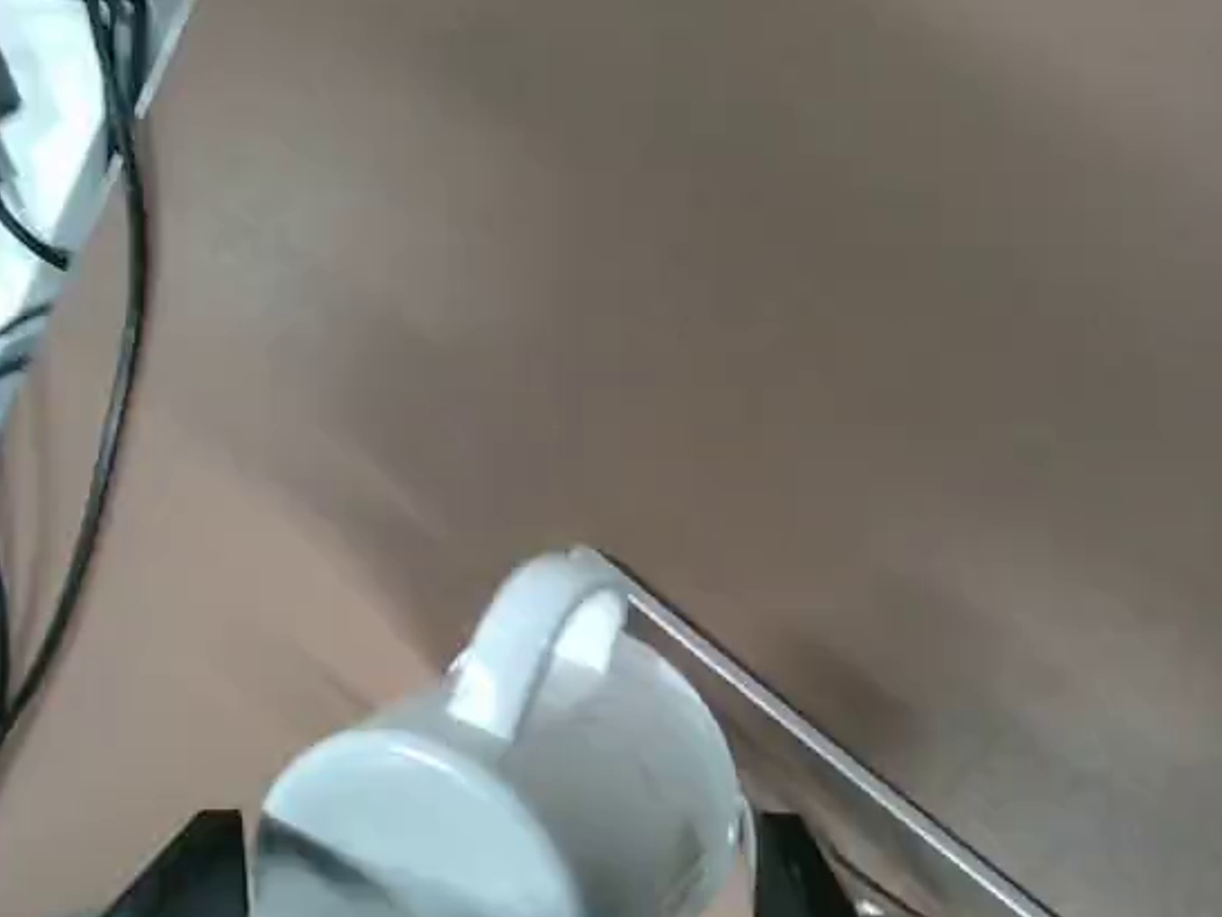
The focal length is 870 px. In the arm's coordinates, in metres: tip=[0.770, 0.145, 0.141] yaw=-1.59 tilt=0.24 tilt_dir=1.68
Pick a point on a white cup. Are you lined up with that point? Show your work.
White cup: pixel (503, 837)
Spot straight below the gripper: (505, 825)
Gap right in the image: about 0.005 m
Gap up in the image: about 0.007 m
Image right, in the arm's axes = (cos(yaw), sin(yaw)) = (cos(-1.59), sin(-1.59)) = (-0.019, -1.000)
Image up, in the arm's axes = (-sin(yaw), cos(yaw)) = (1.000, -0.019)
Move = gap right * image right + gap up * image up = 0.005 * (-0.019, -1.000) + 0.007 * (1.000, -0.019) = (0.007, -0.005) m
Goal = tip + move = (0.770, 0.145) + (0.007, -0.005) = (0.777, 0.140) m
Distance to move = sqrt(0.007^2 + (-0.005)^2) = 0.009 m
Lined up (within 0.02 m)? 0.009 < 0.02, so yes
